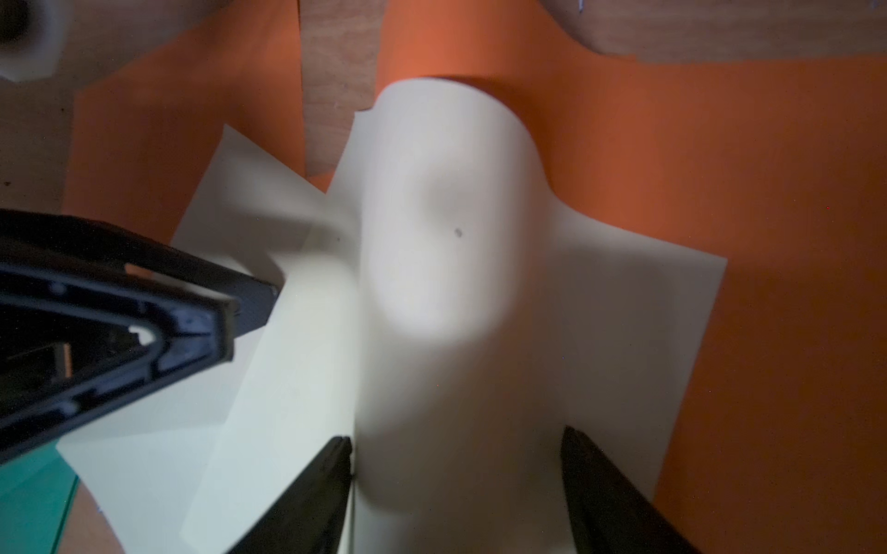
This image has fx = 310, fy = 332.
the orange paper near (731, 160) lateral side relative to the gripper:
Right.
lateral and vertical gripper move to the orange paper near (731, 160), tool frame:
0.084 m right, then 0.075 m up.
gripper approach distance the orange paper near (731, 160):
0.036 m.
